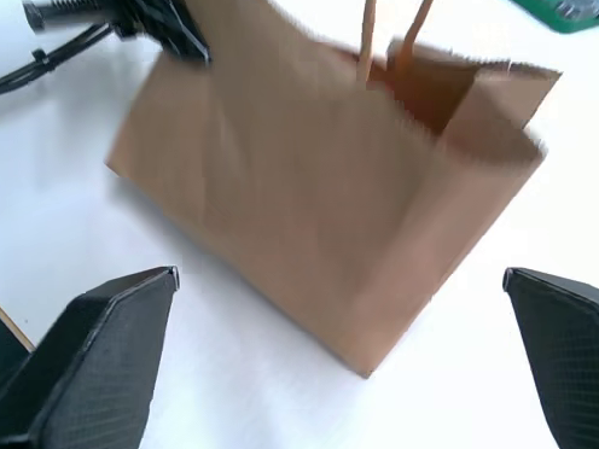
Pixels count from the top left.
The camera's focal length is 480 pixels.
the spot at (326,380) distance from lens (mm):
244
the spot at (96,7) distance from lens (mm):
271
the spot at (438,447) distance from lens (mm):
227
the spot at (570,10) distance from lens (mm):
532
